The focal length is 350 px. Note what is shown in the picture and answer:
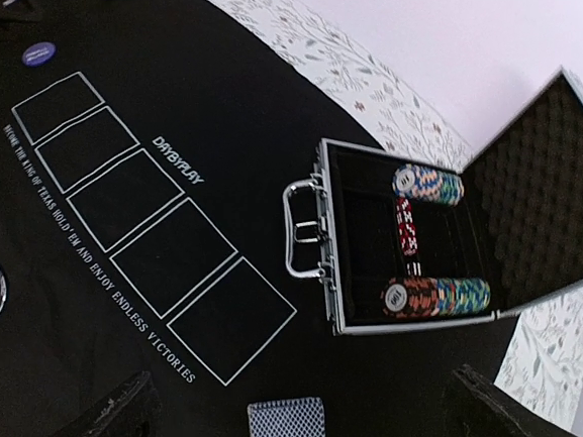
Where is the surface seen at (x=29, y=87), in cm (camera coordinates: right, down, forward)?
(-31.5, -15.6, 30.9)

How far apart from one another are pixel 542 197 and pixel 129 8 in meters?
0.603

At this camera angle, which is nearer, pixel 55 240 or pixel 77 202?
pixel 55 240

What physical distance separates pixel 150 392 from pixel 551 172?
0.385m

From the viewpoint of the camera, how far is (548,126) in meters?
0.288

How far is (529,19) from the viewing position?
1.105ft

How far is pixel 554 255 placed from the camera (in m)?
0.279

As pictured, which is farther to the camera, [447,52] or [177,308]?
[447,52]

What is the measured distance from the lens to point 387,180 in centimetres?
40.2

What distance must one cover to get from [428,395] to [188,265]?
0.899 feet

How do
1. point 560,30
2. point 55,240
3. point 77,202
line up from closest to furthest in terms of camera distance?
point 55,240
point 77,202
point 560,30

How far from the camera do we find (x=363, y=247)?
0.352 m

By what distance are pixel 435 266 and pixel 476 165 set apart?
0.492 ft

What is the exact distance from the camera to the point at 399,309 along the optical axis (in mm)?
310

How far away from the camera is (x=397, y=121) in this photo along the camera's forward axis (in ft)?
1.569

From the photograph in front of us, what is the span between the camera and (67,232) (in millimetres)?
265

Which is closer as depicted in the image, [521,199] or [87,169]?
[87,169]

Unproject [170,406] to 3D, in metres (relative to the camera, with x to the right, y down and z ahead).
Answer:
(-0.097, 0.150, 0.236)

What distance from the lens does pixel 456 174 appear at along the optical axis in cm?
41.9

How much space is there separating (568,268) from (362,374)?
0.231m

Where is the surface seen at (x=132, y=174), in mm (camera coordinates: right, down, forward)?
(-156, -43, 312)

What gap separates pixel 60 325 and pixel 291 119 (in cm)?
33.3

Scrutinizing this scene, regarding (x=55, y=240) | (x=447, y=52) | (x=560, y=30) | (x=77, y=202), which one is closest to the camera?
(x=55, y=240)
